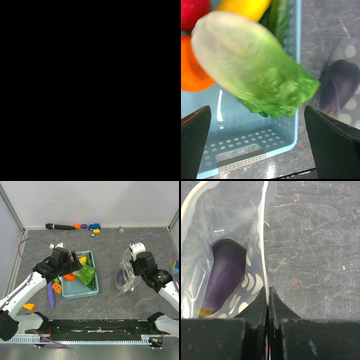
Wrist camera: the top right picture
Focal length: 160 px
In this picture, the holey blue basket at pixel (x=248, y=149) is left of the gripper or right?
left
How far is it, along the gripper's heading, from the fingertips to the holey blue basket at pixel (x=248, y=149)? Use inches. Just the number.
0.9
